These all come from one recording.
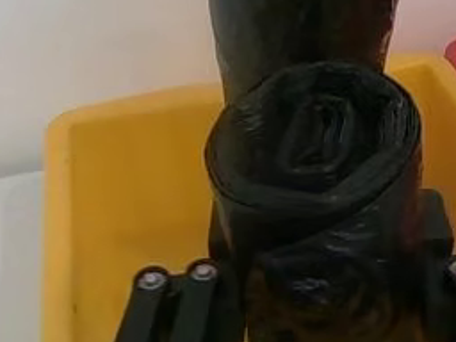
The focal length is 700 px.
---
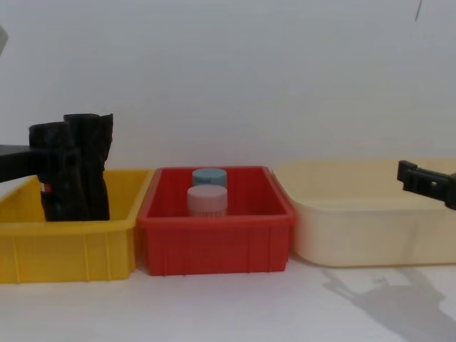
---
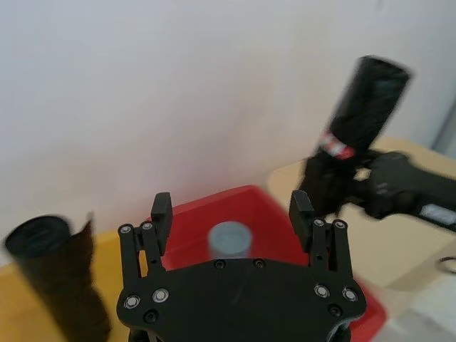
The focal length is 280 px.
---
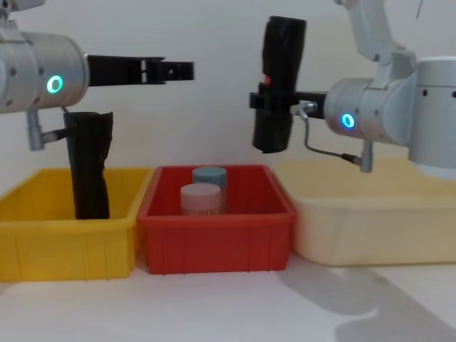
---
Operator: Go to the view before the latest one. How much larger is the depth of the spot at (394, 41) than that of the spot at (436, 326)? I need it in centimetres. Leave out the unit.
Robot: 18.1
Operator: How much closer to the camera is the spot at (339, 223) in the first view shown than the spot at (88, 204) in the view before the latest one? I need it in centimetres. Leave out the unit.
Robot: 22.5
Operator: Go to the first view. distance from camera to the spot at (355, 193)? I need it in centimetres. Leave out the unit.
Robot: 13.6
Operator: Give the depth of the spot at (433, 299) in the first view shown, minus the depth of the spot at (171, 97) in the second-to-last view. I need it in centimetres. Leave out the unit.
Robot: -20.9
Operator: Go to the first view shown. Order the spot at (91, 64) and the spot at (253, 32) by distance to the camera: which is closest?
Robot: spot at (253, 32)
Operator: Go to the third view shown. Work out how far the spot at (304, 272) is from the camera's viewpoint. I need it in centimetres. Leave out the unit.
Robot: 11.7
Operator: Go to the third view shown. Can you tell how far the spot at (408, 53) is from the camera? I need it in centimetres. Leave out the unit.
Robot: 59.6
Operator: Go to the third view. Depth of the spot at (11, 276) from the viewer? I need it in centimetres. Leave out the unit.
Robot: 34.6
